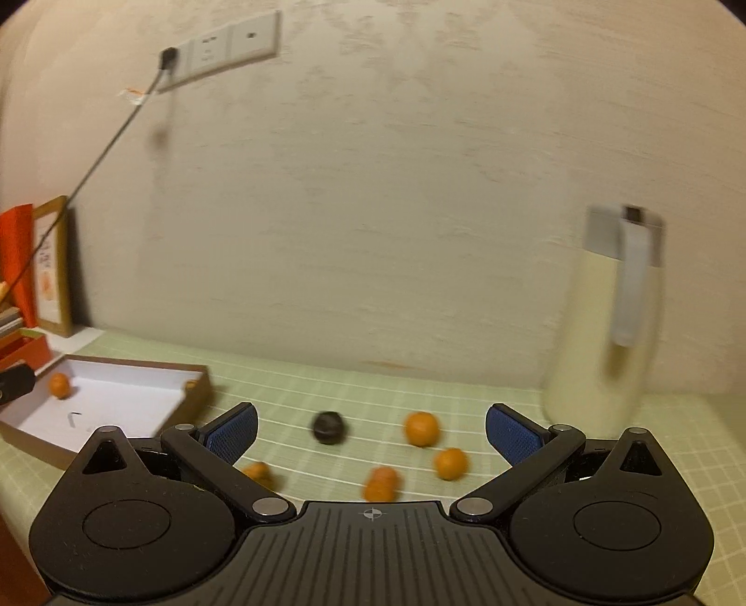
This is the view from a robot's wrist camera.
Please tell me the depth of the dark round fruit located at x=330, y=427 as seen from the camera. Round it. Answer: 37 cm
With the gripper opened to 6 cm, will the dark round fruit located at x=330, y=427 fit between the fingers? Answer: yes
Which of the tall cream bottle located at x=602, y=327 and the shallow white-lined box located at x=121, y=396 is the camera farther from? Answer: the shallow white-lined box
